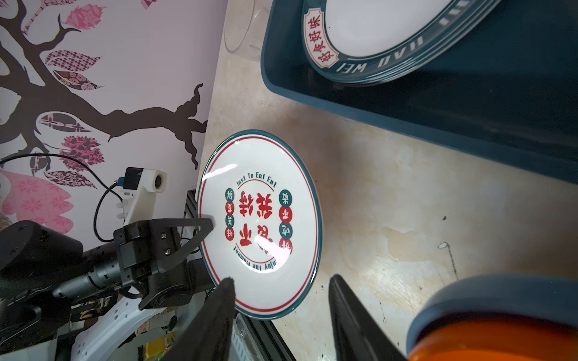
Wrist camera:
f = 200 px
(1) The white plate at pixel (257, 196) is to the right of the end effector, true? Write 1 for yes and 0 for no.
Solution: 0
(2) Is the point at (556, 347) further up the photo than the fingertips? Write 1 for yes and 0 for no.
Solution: 0
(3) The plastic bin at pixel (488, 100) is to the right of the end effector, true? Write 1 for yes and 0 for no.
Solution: 1
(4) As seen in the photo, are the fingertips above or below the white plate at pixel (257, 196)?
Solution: below
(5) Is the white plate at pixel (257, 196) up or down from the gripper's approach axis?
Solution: down
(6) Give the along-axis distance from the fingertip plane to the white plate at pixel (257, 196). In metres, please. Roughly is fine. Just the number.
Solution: 0.15
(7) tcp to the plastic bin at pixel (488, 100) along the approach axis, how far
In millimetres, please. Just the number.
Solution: 90
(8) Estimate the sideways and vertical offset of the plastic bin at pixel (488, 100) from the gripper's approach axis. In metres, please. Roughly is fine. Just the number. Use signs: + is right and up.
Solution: [0.15, 0.06]
